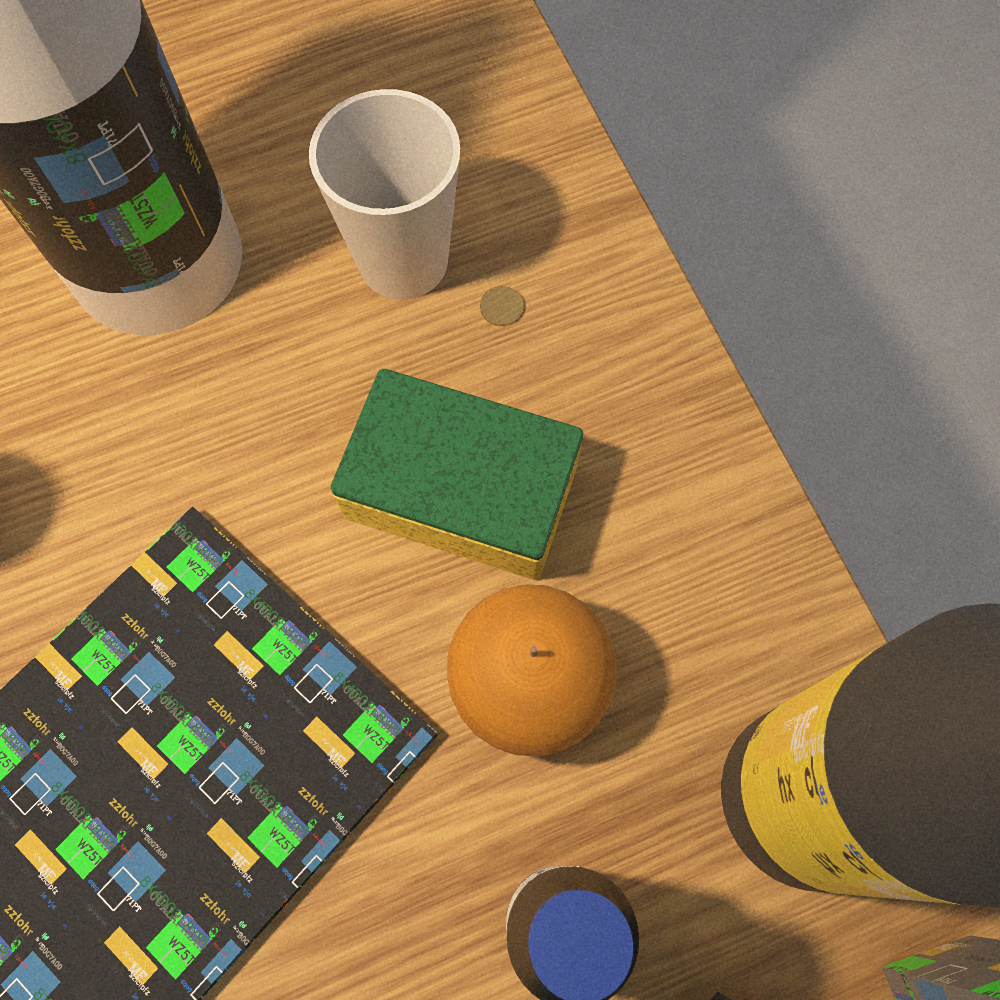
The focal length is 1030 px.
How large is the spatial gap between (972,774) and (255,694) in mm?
299

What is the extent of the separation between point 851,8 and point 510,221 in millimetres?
1214

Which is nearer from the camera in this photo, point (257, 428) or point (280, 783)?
point (280, 783)

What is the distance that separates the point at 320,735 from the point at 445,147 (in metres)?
0.263

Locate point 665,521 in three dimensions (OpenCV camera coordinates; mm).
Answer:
(77, 10, 477)

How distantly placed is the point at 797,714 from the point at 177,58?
0.477 meters

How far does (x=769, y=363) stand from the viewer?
1.295 m

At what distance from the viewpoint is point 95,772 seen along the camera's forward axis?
0.432 meters

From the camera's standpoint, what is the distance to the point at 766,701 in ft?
1.475

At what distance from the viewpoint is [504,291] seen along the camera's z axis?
1.693ft

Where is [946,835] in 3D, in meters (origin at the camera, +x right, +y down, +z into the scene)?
(0.105, 0.079, 0.243)

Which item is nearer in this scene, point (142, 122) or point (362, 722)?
point (142, 122)

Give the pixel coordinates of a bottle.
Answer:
(571, 934)

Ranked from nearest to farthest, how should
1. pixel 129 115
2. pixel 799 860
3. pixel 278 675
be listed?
1. pixel 799 860
2. pixel 129 115
3. pixel 278 675

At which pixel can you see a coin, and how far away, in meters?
(502, 306), 0.513 meters

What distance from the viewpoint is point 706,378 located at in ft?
1.646

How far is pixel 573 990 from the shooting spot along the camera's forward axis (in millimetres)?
294

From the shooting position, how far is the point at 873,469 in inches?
49.09

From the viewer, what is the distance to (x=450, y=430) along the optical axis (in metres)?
0.451
